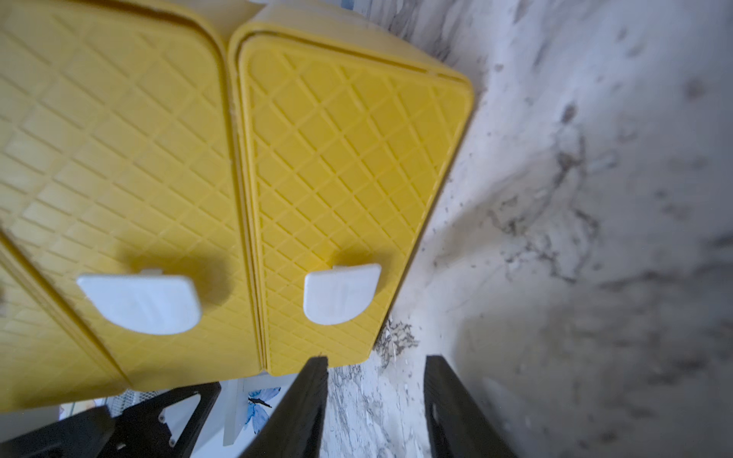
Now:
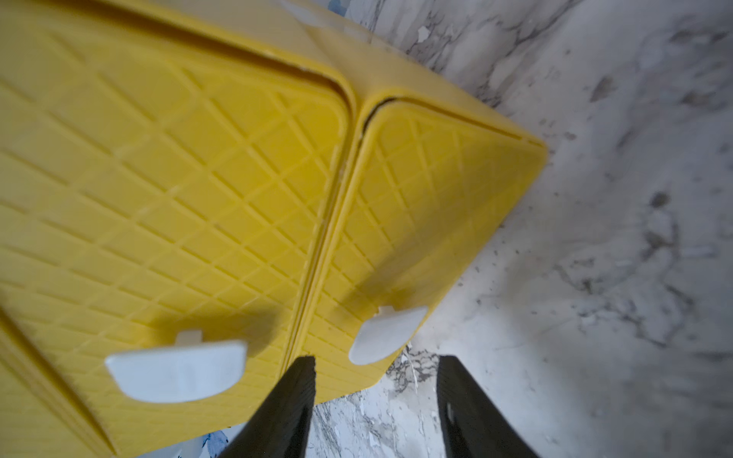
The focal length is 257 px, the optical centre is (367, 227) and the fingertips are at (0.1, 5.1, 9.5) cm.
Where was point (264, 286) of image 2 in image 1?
[201, 229]
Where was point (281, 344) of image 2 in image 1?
[243, 296]
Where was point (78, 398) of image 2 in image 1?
[83, 322]
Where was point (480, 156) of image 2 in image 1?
[377, 91]
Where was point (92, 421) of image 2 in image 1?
[101, 347]
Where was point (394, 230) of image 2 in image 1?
[312, 176]
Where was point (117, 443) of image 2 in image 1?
[126, 372]
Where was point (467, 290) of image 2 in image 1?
[428, 254]
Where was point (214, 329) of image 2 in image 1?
[171, 269]
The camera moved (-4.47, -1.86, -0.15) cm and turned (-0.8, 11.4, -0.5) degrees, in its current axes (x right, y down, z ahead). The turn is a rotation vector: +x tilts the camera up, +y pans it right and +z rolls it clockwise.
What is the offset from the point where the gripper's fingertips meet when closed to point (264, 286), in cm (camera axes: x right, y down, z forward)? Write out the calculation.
Match in image 1: (201, 229)
Lens distortion: small
With the camera's turn undone = (201, 229) rotated by (0.8, -11.4, 0.5) degrees = (117, 223)
Disparity in x = 117 - 264 = -147 px
Pixels from centre = 117 - 367 = -250 px
Depth = (focal length · move right - pixels from centre · move ahead) / disparity = (257 · (-4.47) - (-250) · (-0.15)) / (-147) = (-1148.79 - 37.5) / (-147) = -1186.29 / (-147) = 8.1 cm
Right of the camera ≈ -3.3 cm
Down from the camera ≈ 1.7 cm
From the fingertips = (right, down, depth) - fingertips = (-3.3, 1.7, 8.1) - (0.1, 5.1, 9.5) = (-3.4, -3.4, -1.4) cm
Between the fingers? no
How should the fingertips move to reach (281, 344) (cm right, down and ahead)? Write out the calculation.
Match in image 1: (243, 296)
Lens distortion: small
With the camera's turn undone = (243, 296) rotated by (0.8, -11.4, 0.5) degrees = (172, 299)
Disparity in x = 172 - 281 = -109 px
Pixels from centre = 172 - 367 = -195 px
Depth = (focal length · move right - pixels from centre · move ahead) / disparity = (257 · (-4.47) - (-195) · (-0.15)) / (-109) = (-1148.79 - 29.25) / (-109) = -1178.04 / (-109) = 10.8 cm
Right of the camera ≈ -3.6 cm
Down from the camera ≈ 4.6 cm
From the fingertips = (right, down, depth) - fingertips = (-3.6, 4.6, 10.8) - (0.1, 5.1, 9.5) = (-3.7, -0.5, 1.3) cm
Between the fingers? maybe
